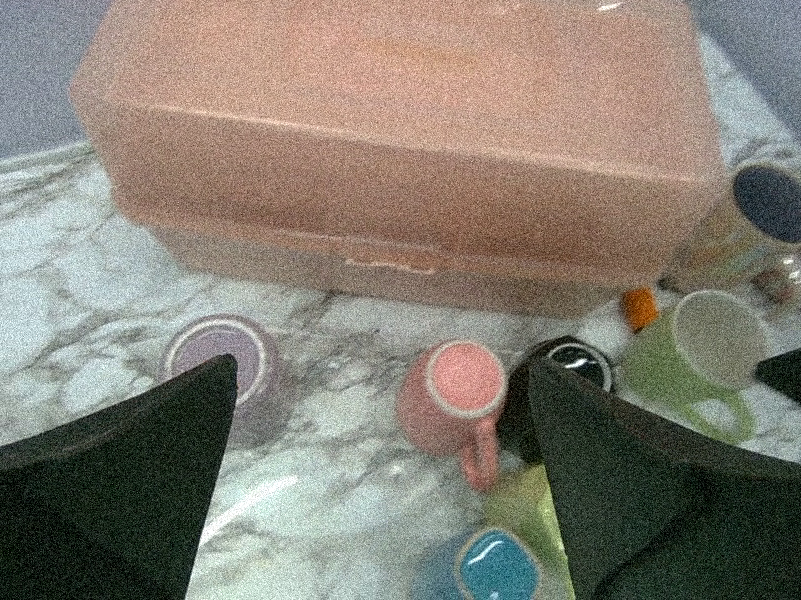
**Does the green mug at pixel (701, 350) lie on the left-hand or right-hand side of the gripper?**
Right

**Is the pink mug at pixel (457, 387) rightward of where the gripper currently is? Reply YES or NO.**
YES

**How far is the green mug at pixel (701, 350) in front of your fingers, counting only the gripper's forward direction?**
Approx. 16.2 centimeters

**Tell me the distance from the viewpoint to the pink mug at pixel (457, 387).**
Approx. 33.7 centimeters

